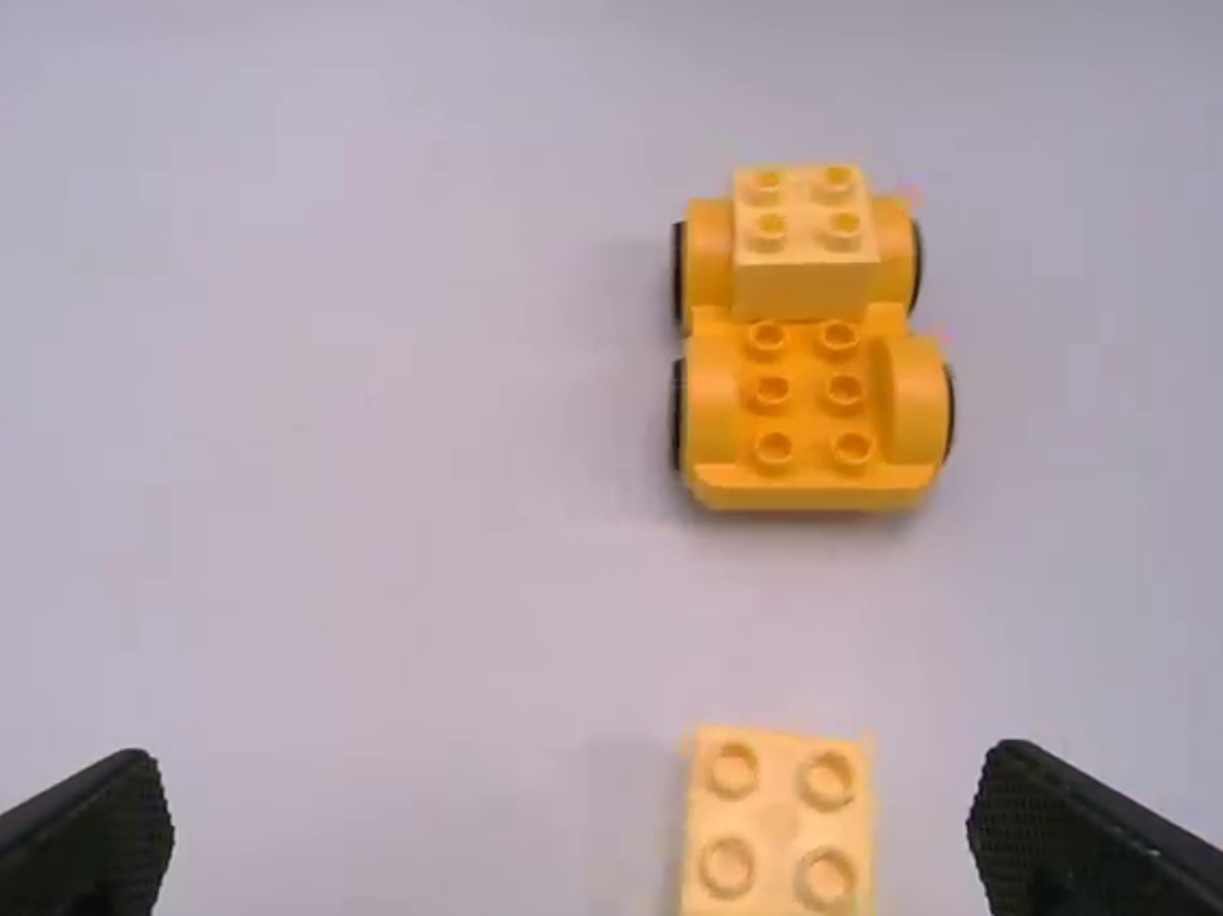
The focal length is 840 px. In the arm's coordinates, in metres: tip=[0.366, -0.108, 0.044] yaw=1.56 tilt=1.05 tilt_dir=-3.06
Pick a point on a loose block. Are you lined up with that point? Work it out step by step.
Loose block: pixel (777, 856)
Where the gripper would land, going straight down: (643, 896)
Error right in the image: about 0.024 m
Error up in the image: about 0.002 m
Image right, in the arm's axes = (cos(yaw), sin(yaw)) = (cos(1.56), sin(1.56)) = (0.011, 1.000)
Image up, in the arm's axes = (-sin(yaw), cos(yaw)) = (-1.000, 0.011)
Move = error right * image right + error up * image up = 0.024 * (0.011, 1.000) + 0.002 * (-1.000, 0.011) = (-0.002, 0.024) m
Target = tip + move = (0.366, -0.108) + (-0.002, 0.024) = (0.364, -0.084) m
Length of the move = sqrt((-0.002)^2 + 0.024^2) = 0.024 m
Lined up (within 0.02 m)? 0.024 >= 0.02, so no
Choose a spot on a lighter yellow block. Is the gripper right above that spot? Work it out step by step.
Lighter yellow block: pixel (802, 248)
Where the gripper would land, going straight down: (643, 896)
Error right in the image: about 0.047 m
Error up in the image: about 0.127 m
Image right, in the arm's axes = (cos(yaw), sin(yaw)) = (cos(1.56), sin(1.56)) = (0.011, 1.000)
Image up, in the arm's axes = (-sin(yaw), cos(yaw)) = (-1.000, 0.011)
Move = error right * image right + error up * image up = 0.047 * (0.011, 1.000) + 0.127 * (-1.000, 0.011) = (-0.126, 0.048) m
Target = tip + move = (0.366, -0.108) + (-0.126, 0.048) = (0.240, -0.060) m
Length of the move = sqrt((-0.126)^2 + 0.048^2) = 0.135 m
Lined up (within 0.02 m)? 0.135 >= 0.02, so no
